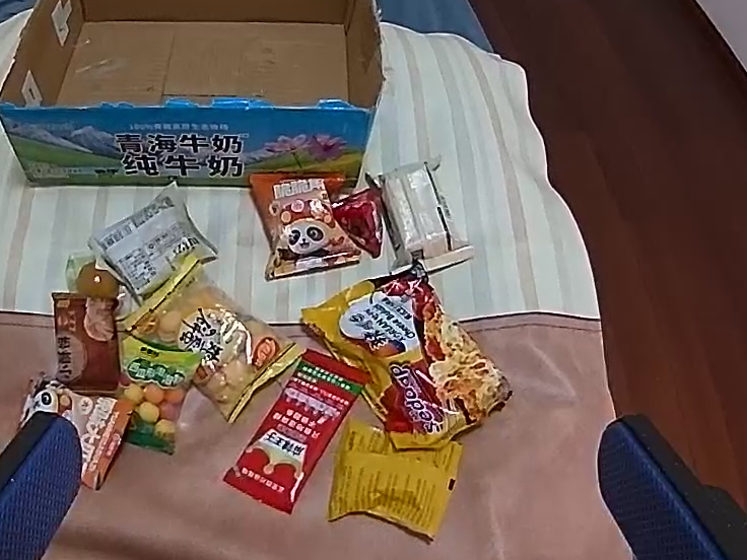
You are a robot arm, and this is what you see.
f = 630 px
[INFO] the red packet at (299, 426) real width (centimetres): 5.1
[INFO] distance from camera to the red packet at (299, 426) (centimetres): 45.9
